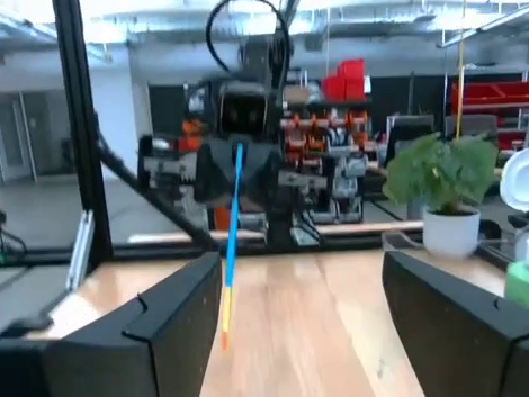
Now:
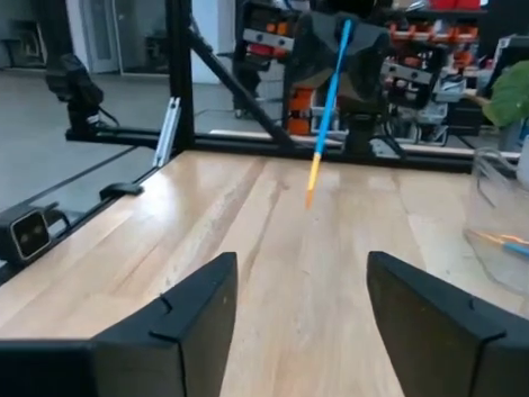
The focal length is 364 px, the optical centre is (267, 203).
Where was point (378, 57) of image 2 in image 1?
[272, 173]
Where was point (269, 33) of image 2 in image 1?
[170, 160]
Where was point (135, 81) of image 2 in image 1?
[51, 185]
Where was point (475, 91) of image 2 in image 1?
[377, 163]
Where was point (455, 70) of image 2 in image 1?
[356, 147]
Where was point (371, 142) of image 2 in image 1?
[292, 231]
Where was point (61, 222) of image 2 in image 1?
out of view
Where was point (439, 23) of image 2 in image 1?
[334, 110]
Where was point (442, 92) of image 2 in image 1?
[350, 169]
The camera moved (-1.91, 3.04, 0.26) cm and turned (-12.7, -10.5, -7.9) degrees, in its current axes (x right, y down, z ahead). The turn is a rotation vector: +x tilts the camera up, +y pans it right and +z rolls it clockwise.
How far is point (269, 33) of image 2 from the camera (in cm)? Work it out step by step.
Same point in image 1: (170, 160)
Lens distortion: small
With the camera's turn undone = (170, 160) rotated by (12.7, 10.5, 7.9) degrees = (248, 68)
Parallax in y = 68 - 33 = 35 px
Pixels from centre = 68 - 203 = -135 px
Depth = (focal length * move down - pixels from centre * move ahead) / parallax = (364 * 3.04 - (-135) * 0.26) / 35 = (1106.56 - (-35.1)) / 35 = 1141.66 / 35 = 32.6 cm
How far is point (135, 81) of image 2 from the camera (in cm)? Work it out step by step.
Same point in image 1: (51, 185)
Lens distortion: small
With the camera's turn undone = (51, 185) rotated by (12.7, 10.5, 7.9) degrees = (136, 83)
Parallax in y = 83 - 81 = 2 px, too small to triangulate
Depth by eye: about 536.8 cm
